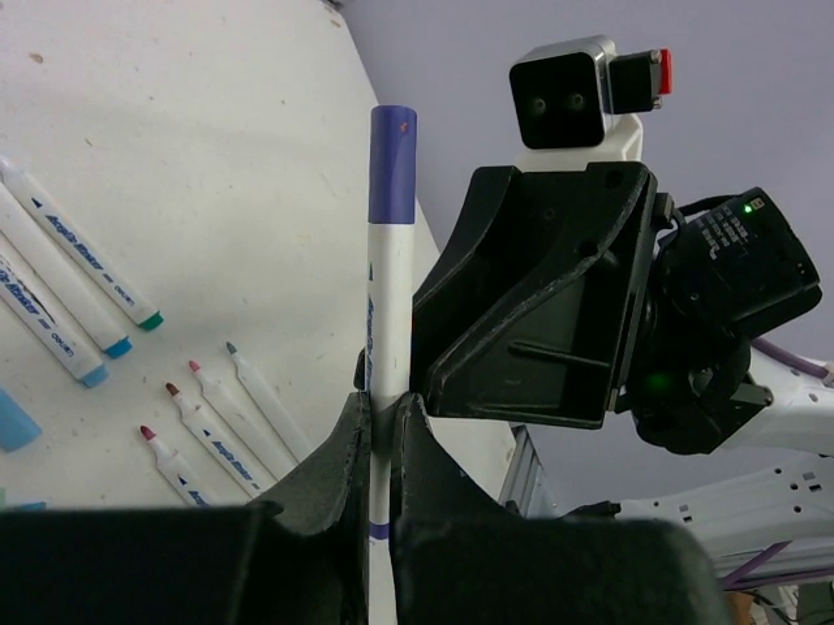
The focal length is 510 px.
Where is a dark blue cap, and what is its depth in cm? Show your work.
Location: (392, 181)
Edges: (391, 223), (393, 106)
Apparent span = √((393 - 391)² + (223 - 106)²) = 117 px
True span ≈ 2.8 cm
Distance = focal length × true span / apparent span = 510 × 2.8 / 117 = 12.2 cm
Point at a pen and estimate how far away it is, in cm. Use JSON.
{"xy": [18, 181], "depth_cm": 23.4}
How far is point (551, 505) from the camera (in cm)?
84.1
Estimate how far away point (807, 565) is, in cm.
70.4
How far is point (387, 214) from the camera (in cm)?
12.4
